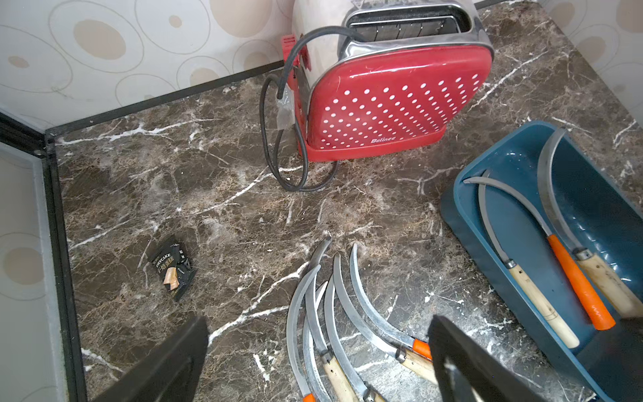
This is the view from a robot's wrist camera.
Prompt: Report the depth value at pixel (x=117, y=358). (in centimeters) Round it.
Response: Its depth is about 32 cm.

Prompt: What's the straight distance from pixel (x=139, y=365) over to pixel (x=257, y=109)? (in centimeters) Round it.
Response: Roughly 43 cm.

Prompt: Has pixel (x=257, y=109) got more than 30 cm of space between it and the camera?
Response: yes

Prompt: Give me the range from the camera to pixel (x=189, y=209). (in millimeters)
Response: 382 mm from the camera.

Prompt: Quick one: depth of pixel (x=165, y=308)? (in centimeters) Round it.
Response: Approximately 34 cm.

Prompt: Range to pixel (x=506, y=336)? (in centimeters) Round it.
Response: That's 36 cm.

